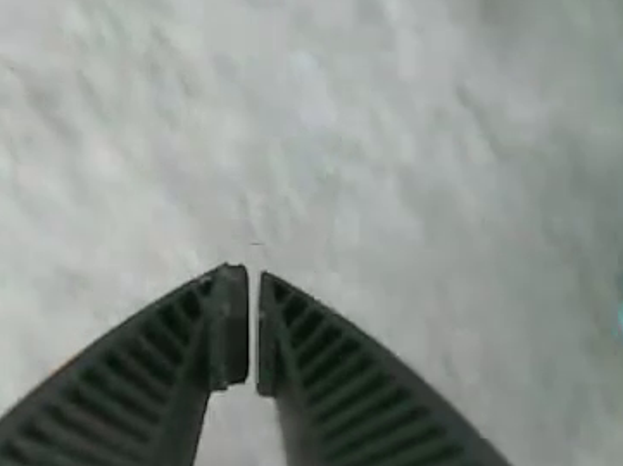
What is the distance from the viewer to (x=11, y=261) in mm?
232

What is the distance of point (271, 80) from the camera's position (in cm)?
21.3

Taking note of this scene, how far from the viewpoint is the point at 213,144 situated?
0.22 metres

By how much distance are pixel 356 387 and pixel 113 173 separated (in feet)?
0.45

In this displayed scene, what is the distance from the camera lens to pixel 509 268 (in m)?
0.24

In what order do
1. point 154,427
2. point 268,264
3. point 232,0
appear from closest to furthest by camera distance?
point 154,427 < point 232,0 < point 268,264

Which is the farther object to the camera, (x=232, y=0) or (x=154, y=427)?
(x=232, y=0)

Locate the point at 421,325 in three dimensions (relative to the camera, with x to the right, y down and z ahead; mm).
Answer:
(34, 28, 243)

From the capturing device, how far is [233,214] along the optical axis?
228 mm

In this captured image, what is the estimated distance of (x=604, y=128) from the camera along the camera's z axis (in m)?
0.22

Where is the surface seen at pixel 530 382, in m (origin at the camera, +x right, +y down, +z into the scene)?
(0.069, 0.047, 0.252)

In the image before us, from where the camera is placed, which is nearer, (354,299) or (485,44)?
(485,44)

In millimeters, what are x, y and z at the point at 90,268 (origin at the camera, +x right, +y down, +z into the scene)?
(-66, 10, 233)

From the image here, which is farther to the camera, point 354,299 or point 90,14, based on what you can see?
point 354,299

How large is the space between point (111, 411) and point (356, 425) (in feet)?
0.10

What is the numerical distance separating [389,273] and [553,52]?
0.260 ft

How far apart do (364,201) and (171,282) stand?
2.48 inches

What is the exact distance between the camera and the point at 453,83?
8.45 inches

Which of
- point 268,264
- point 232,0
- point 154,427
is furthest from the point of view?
point 268,264

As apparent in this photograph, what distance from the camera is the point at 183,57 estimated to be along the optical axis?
210 mm

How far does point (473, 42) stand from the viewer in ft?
0.69

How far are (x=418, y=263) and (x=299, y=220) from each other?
38 millimetres

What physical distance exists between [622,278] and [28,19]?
7.37 inches
